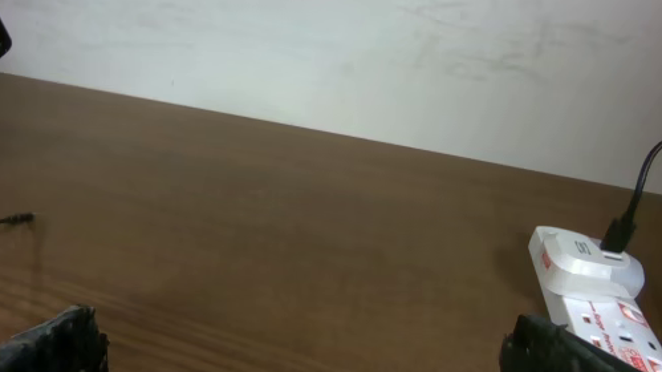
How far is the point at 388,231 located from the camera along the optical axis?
0.44 meters

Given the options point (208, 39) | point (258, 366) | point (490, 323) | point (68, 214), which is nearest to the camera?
point (258, 366)

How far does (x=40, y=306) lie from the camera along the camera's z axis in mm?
299

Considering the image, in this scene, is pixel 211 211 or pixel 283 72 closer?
pixel 211 211

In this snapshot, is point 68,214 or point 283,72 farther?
point 283,72

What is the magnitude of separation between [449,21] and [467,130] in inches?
5.86

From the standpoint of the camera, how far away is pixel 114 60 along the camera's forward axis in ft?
2.12

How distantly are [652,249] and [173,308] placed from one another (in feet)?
1.60

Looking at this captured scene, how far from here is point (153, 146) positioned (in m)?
0.53

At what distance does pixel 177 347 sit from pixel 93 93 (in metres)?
0.53

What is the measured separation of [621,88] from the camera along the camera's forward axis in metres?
0.54

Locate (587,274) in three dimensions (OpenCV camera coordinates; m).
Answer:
(0.193, 0.067, 0.337)

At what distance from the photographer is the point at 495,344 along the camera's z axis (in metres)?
0.33

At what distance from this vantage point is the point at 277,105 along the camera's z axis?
63.4 cm

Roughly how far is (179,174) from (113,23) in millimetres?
308

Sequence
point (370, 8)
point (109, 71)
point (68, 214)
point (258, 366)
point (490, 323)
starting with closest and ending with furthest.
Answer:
point (258, 366) → point (490, 323) → point (68, 214) → point (370, 8) → point (109, 71)

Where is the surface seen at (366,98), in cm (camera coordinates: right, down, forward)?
(5.0, -12.2, 60.6)

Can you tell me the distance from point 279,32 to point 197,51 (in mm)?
130

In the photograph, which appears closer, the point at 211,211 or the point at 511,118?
the point at 211,211

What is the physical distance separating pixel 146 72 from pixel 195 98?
0.284 feet

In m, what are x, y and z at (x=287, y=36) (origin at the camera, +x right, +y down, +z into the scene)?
(-0.061, -0.205, 0.584)

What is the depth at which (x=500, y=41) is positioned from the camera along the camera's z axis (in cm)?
54.2

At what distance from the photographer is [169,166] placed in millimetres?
493
